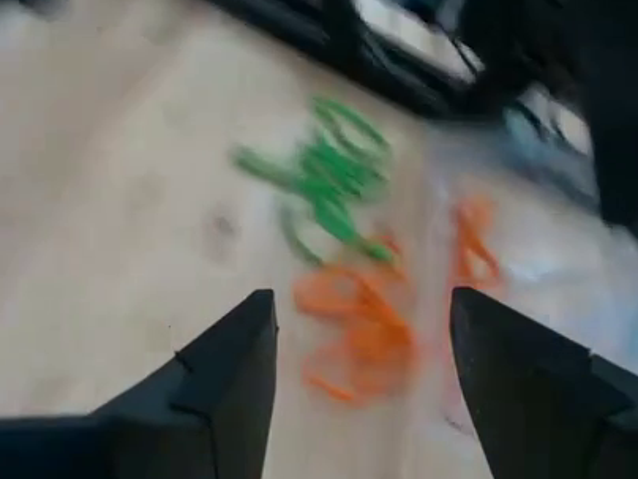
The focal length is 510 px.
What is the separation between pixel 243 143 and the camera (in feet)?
1.15

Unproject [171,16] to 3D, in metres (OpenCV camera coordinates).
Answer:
(-0.114, -0.172, 0.391)

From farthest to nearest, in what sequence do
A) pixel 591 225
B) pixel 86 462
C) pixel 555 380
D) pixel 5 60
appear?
pixel 591 225 → pixel 5 60 → pixel 555 380 → pixel 86 462

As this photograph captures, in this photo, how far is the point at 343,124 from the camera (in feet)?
1.35

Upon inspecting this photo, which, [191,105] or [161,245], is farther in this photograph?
[191,105]

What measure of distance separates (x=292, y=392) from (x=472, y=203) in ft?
0.81

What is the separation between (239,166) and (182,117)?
0.165 feet

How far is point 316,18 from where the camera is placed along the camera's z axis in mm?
439

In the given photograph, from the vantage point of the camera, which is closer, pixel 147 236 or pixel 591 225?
pixel 147 236

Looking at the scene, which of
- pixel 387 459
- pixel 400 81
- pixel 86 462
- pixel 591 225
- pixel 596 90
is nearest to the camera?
pixel 86 462

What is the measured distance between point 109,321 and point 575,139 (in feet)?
1.67

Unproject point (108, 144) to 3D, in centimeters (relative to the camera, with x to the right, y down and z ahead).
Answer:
(-12.3, -5.5, 29.7)

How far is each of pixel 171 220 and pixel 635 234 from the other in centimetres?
22.4

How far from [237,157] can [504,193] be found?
257 mm

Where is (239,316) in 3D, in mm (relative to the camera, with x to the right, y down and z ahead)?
(-14, 14, 90)

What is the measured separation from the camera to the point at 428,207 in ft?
1.32

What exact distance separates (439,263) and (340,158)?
10.5 centimetres

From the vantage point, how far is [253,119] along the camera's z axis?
36.7 cm

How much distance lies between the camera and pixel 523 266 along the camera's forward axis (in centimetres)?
41.7

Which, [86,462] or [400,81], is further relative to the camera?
[400,81]

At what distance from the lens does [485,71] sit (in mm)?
443

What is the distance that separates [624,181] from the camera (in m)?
0.16

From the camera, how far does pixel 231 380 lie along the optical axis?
6.9 centimetres
